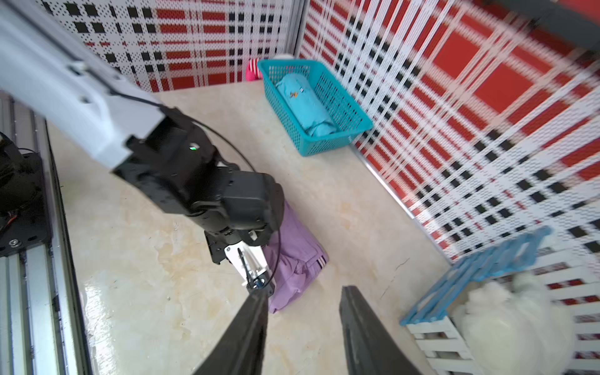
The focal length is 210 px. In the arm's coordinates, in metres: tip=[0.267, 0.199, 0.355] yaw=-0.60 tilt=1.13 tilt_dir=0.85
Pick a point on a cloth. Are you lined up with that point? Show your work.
Cloth: pixel (303, 259)
Going straight down, the gripper lands at: (247, 344)
Gap right in the image ≈ 0.095 m
Gap up in the image ≈ 0.143 m
Image right, in the arm's axes = (cos(yaw), sin(yaw)) = (cos(-0.60), sin(-0.60)) = (0.825, -0.565)
Image up, in the arm's axes = (-sin(yaw), cos(yaw)) = (0.565, 0.825)
Move = gap right × image right + gap up × image up = 0.095 × (0.825, -0.565) + 0.143 × (0.565, 0.825) = (0.159, 0.064) m
Goal = tip + move = (0.267, 0.199) + (0.159, 0.064) = (0.426, 0.263) m
Length of the move = √(0.159² + 0.064²) = 0.171 m
Lined up (within 0.02 m)? 0.171 ≥ 0.02, so no
